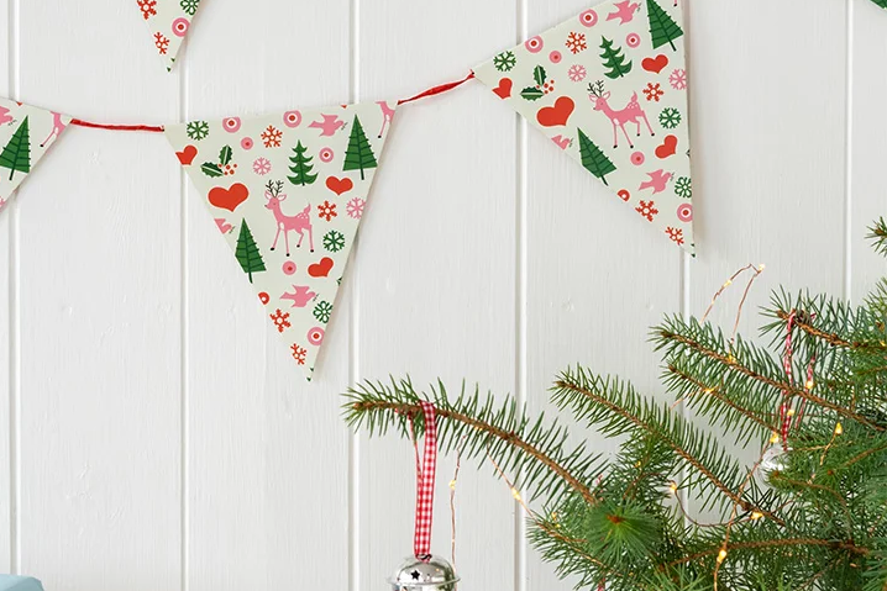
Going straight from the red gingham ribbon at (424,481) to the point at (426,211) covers 0.30 meters.
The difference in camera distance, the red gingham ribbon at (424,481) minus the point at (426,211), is -0.24 meters.
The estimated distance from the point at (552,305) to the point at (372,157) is 0.18 meters.
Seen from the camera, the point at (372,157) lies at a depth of 1.45 meters.
